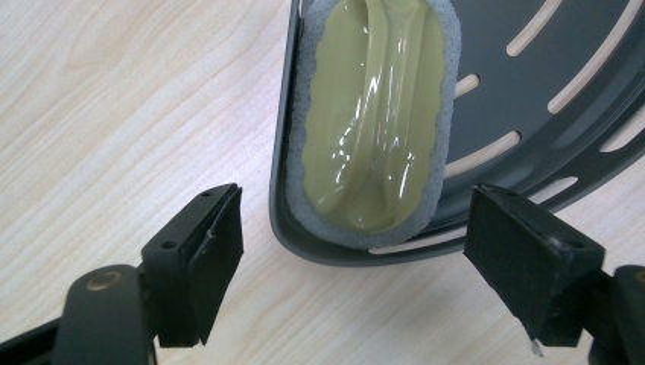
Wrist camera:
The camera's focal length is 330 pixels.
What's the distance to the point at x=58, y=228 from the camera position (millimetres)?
191 millimetres

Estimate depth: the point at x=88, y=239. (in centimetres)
19.2 centimetres

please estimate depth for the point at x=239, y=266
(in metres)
0.193 metres

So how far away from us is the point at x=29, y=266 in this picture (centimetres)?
19.2 centimetres

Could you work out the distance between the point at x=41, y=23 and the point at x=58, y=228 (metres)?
0.115 metres

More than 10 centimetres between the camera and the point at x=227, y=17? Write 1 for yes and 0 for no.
1

